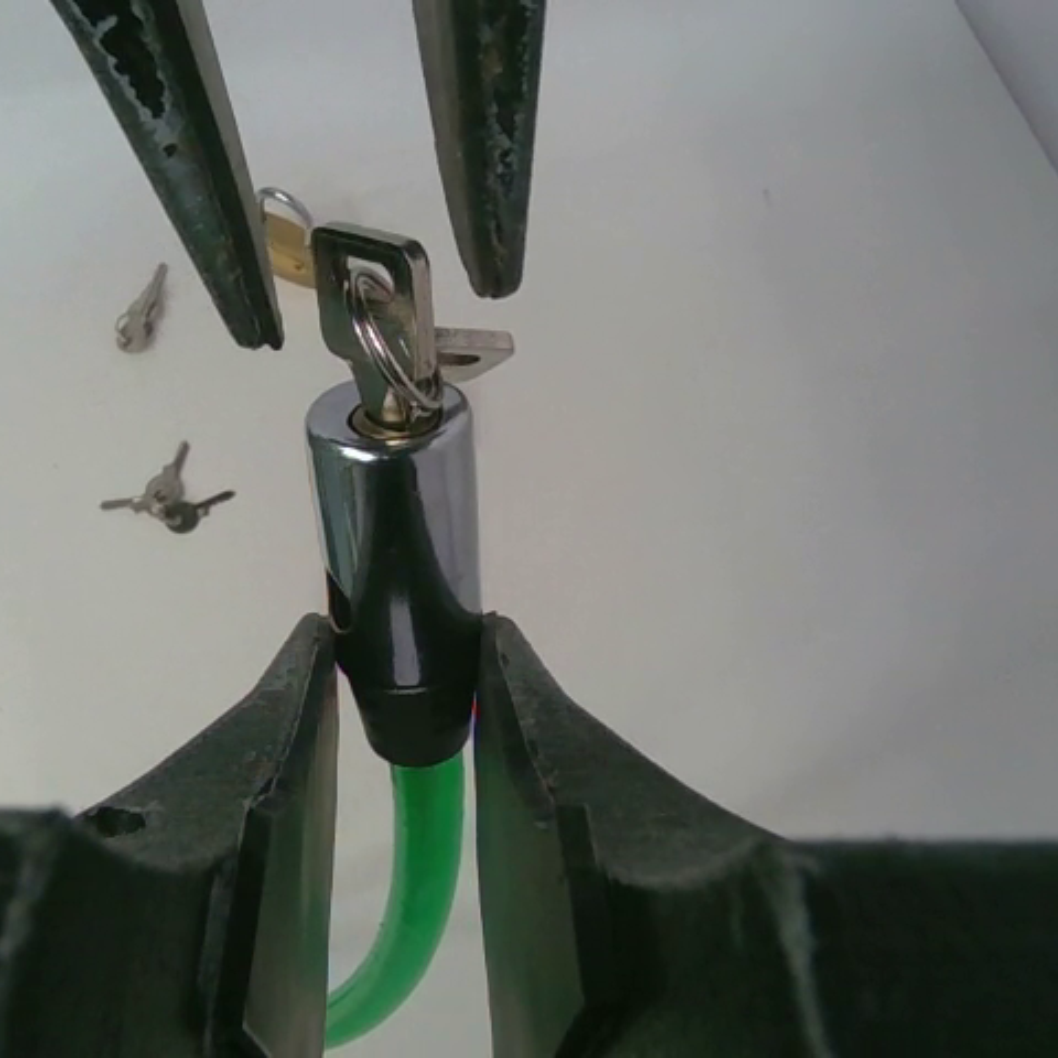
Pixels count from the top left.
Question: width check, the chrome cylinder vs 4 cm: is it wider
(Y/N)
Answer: N

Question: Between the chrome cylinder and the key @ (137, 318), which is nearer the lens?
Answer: The chrome cylinder is nearer the lens.

